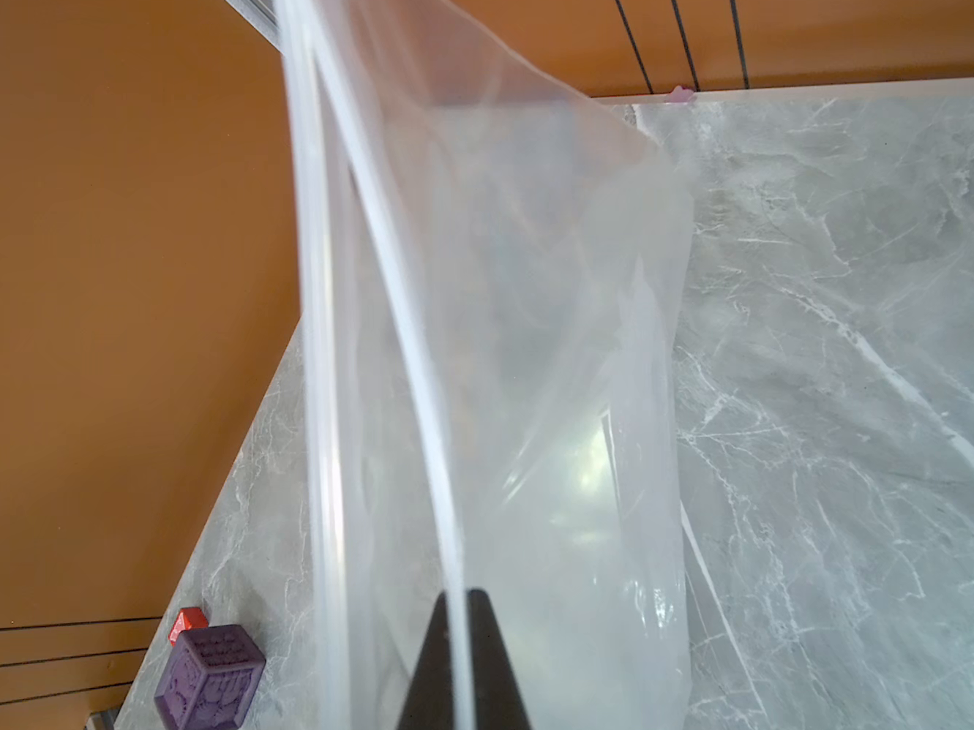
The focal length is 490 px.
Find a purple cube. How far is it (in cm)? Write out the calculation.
Position in the image: (211, 676)
Opposite edges: (164, 670), (252, 702)
Span in the image = √((252 − 164)² + (702 − 670)²) = 94 px
True span ≈ 7.6 cm
Distance from the camera = focal length × true span ÷ span in the image = 490 × 7.6 ÷ 94 = 39.6 cm
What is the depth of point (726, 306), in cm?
30.3
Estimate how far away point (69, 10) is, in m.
0.400
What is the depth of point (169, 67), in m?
0.456
